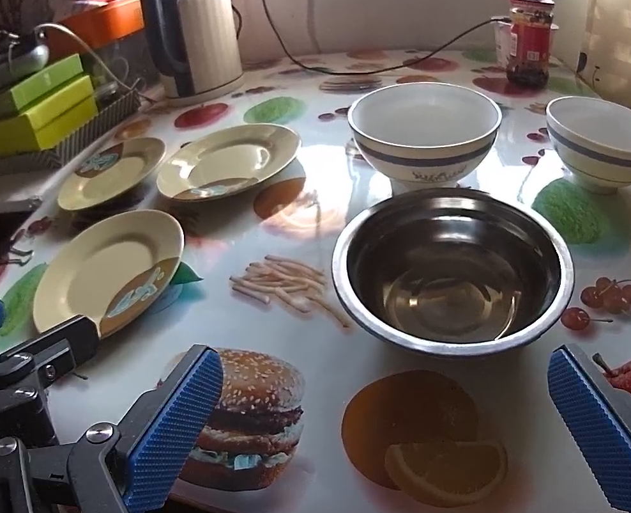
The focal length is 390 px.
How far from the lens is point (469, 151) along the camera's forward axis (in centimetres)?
22.7

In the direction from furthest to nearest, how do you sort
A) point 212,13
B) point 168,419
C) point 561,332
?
1. point 212,13
2. point 561,332
3. point 168,419

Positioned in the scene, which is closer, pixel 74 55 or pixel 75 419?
pixel 75 419

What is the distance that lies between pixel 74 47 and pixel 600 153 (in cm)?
82.5

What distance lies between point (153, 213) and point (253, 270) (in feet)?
0.41

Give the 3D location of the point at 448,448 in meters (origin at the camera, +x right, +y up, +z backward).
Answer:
(0.057, -0.090, -0.158)

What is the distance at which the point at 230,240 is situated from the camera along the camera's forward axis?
30.2 cm

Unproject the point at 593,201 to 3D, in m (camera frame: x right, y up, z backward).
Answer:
(0.228, 0.044, -0.263)

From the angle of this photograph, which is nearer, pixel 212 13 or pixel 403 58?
pixel 212 13

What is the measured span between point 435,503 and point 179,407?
0.392 ft

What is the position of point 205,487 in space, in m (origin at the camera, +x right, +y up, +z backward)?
(-0.058, -0.112, -0.163)

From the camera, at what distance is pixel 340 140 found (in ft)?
1.31

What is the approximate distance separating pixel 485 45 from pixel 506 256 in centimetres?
61.7

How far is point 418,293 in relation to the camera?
22.8 centimetres

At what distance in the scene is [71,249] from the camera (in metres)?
0.31

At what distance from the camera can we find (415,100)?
0.29m

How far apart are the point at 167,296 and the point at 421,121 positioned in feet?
0.77

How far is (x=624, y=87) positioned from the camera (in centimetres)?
45.2

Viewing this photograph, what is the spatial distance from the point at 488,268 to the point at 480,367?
6.6 centimetres

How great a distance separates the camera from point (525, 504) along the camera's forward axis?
0.419 feet

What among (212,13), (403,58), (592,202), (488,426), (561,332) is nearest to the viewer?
(488,426)

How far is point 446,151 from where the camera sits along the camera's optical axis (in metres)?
0.23
